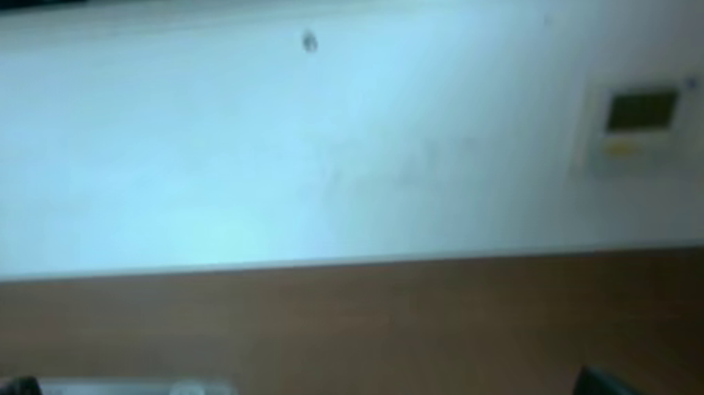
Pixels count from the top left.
Query: Point (453, 217) and point (124, 76): which is further from the camera?
Result: point (453, 217)
Query: Find which of point (359, 391) and point (569, 154) lies farther from the camera.
Result: point (569, 154)
Query: What's the range from the camera to the small wall panel seen at (642, 110)? Give it in cm.
Result: 68.8 centimeters
